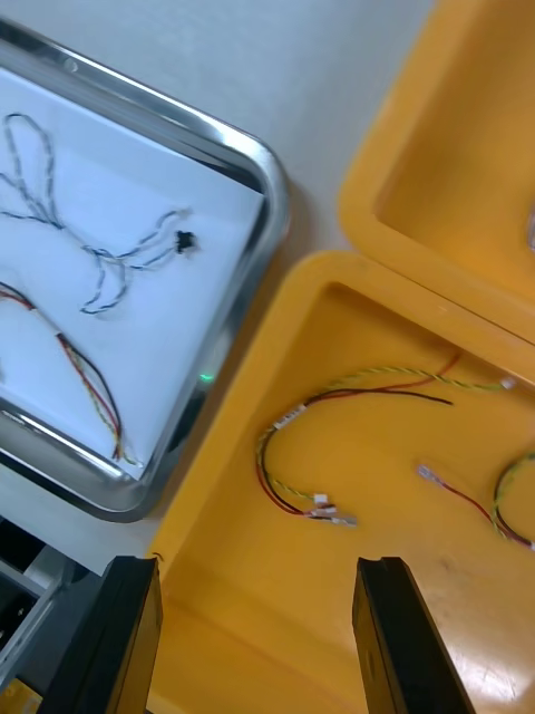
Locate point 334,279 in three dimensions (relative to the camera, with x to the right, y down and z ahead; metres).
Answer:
(0.035, -0.035, 0.199)

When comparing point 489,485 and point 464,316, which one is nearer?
point 464,316

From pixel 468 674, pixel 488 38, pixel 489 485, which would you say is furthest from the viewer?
pixel 468 674

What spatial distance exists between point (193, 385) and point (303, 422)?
0.075 m

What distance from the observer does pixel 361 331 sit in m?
0.266

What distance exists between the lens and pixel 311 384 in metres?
0.278

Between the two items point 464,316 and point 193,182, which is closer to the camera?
point 464,316

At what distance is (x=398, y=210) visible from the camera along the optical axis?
24.8 centimetres

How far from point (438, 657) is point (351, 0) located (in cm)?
28.8

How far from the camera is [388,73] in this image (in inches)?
9.27

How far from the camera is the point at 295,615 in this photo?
12.50 inches

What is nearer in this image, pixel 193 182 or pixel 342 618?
pixel 193 182

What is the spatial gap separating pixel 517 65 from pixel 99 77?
217 mm

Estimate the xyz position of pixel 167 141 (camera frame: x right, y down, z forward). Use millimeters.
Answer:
(-53, -127, 258)

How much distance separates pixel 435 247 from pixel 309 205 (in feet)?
0.249

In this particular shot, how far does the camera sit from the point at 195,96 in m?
0.256

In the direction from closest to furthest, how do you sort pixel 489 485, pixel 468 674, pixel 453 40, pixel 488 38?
pixel 453 40, pixel 488 38, pixel 489 485, pixel 468 674

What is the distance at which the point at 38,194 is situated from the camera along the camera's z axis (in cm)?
28.3

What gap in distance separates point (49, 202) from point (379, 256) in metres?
0.216

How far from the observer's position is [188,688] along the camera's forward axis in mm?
288

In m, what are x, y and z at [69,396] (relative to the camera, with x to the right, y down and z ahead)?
(-0.134, 0.028, 0.313)

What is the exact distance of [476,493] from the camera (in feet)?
0.896

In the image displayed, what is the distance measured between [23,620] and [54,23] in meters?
0.656
